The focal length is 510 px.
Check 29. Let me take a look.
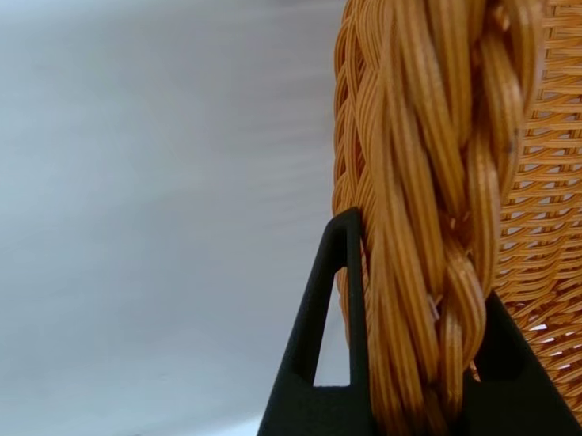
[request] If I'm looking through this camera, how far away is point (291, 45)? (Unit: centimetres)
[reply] 18.7
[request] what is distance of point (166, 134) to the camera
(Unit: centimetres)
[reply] 18.6
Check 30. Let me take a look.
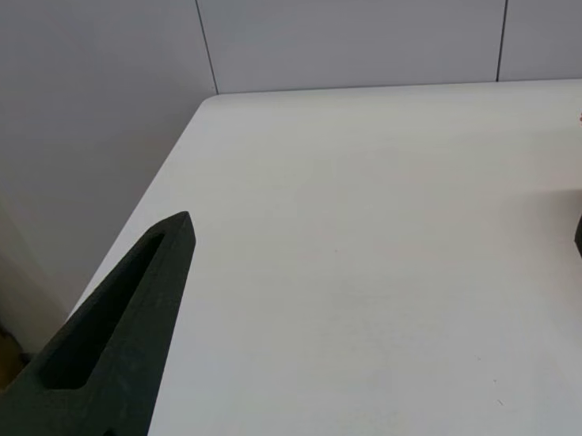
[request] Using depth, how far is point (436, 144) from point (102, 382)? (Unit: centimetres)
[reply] 53.9
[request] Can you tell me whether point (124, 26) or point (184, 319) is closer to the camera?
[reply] point (184, 319)
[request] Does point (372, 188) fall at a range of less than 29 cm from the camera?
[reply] No
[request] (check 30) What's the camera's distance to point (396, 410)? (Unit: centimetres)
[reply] 31.6
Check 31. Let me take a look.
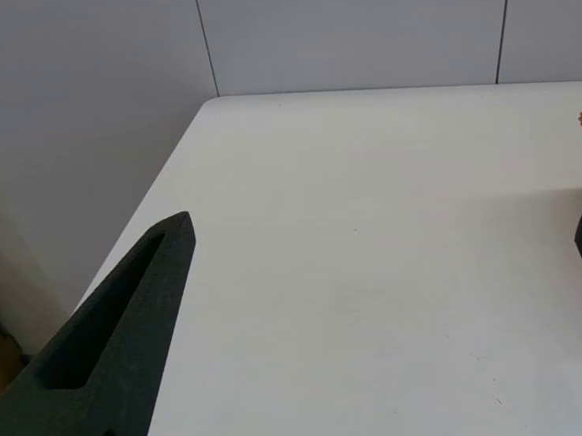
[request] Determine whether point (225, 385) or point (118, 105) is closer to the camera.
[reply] point (225, 385)
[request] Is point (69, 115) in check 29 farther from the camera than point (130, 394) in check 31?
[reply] Yes
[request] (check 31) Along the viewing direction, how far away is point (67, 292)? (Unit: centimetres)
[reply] 102.2
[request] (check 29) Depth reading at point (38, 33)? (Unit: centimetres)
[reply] 16.4
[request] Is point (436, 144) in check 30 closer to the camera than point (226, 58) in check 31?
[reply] Yes
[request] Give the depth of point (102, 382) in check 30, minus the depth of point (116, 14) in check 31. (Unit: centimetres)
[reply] -61.2
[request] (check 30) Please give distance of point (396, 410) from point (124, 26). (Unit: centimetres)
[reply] 59.9
